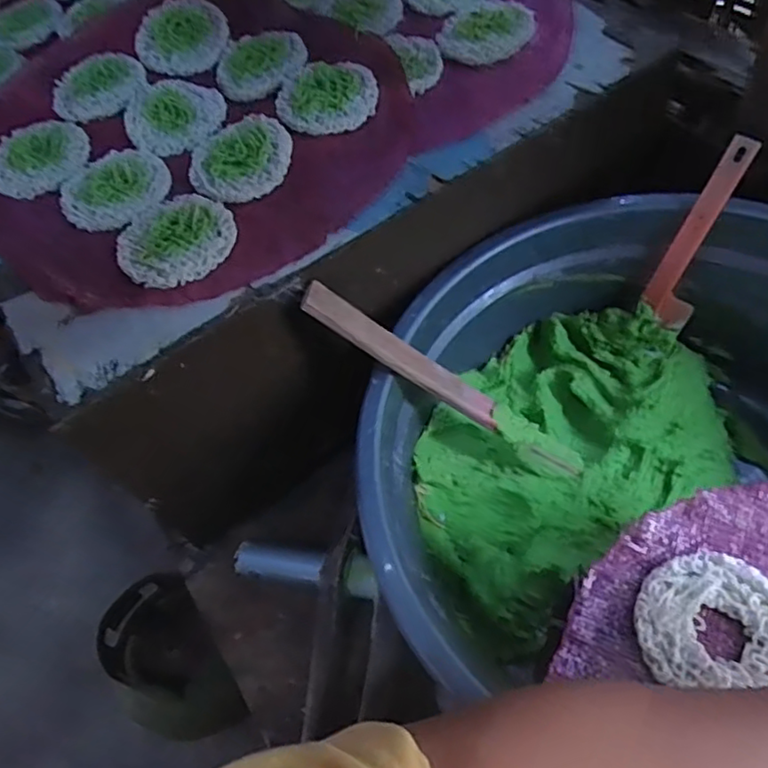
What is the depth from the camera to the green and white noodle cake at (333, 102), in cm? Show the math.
Edges: (276, 98), (378, 98)
Real size parallel to the image plane ~ 7.7 cm
Size in pixels = 378 - 276 = 102 px
Focal length ~ 640 px
Depth = focal length * real size / size in pixels = 640 * 7.7 / 102 = 48.3 cm
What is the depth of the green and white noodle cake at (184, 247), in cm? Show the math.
Edges: (116, 240), (236, 240)
Real size parallel to the image plane ~ 8.1 cm
Size in pixels = 236 - 116 = 120 px
Depth = focal length * real size / size in pixels = 640 * 8.1 / 120 = 43.2 cm
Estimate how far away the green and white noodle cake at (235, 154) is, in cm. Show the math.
Edges: (191, 159), (291, 159)
Real size parallel to the image plane ~ 7.2 cm
Size in pixels = 291 - 191 = 100 px
Depth = focal length * real size / size in pixels = 640 * 7.2 / 100 = 46.1 cm
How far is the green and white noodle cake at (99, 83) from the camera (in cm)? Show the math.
Edges: (56, 114), (140, 62)
Real size parallel to the image plane ~ 8.0 cm
Size in pixels = sqrt((140 - 56)**2 + (114 - 62)**2) = 99 px
Depth = focal length * real size / size in pixels = 640 * 8.0 / 99 = 51.7 cm
